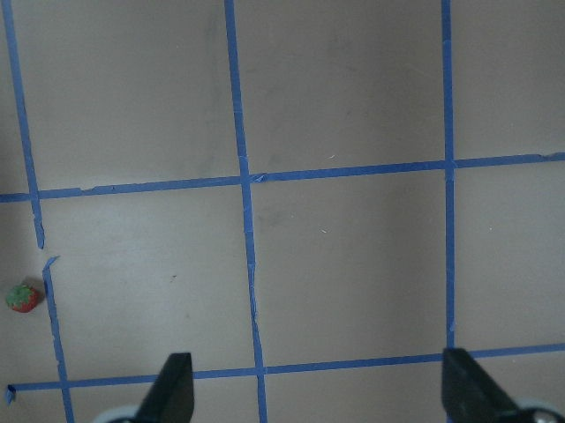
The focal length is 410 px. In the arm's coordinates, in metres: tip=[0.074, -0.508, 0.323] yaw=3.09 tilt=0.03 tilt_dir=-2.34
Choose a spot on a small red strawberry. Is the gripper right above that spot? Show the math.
Small red strawberry: pixel (22, 299)
Going straight down, the gripper lands at: (292, 239)
Error right in the picture ≈ -0.305 m
Error up in the picture ≈ -0.059 m
Picture right, in the arm's axes = (cos(yaw), sin(yaw)) = (cos(3.09), sin(3.09)) = (-0.999, 0.052)
Picture up, in the arm's axes = (-sin(yaw), cos(yaw)) = (-0.052, -0.999)
Move = error right * picture right + error up * picture up = -0.305 * (-0.999, 0.052) + (-0.059) * (-0.052, -0.999) = (0.308, 0.043) m
Target = tip + move = (0.074, -0.508) + (0.308, 0.043) = (0.382, -0.465) m
Distance to move = sqrt(0.308^2 + 0.043^2) = 0.311 m
Lined up (within 0.02 m)? 0.311 >= 0.02, so no
